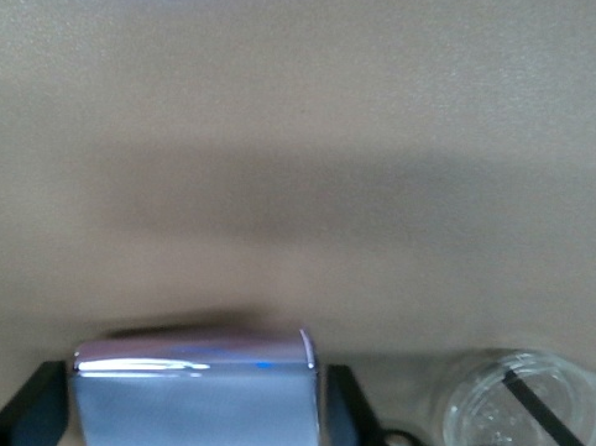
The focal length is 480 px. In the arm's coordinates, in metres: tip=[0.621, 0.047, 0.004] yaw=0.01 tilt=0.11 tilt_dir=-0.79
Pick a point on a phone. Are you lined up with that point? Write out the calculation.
Phone: at (193, 414)
Where the gripper would land: (201, 379)
Gap right in the picture ≈ -0.003 m
Gap up in the picture ≈ 0.002 m
Picture right, in the arm's axes = (cos(yaw), sin(yaw)) = (cos(0.01), sin(0.01)) = (1.000, 0.010)
Picture up, in the arm's axes = (-sin(yaw), cos(yaw)) = (-0.010, 1.000)
Move = gap right * picture right + gap up * picture up = -0.003 * (1.000, 0.010) + 0.002 * (-0.010, 1.000) = (-0.003, 0.002) m
New position = tip + move = (0.621, 0.047) + (-0.003, 0.002) = (0.618, 0.049) m
Length of the move = sqrt((-0.003)^2 + 0.002^2) = 0.004 m
Lined up (within 0.02 m)? 0.004 < 0.02, so yes
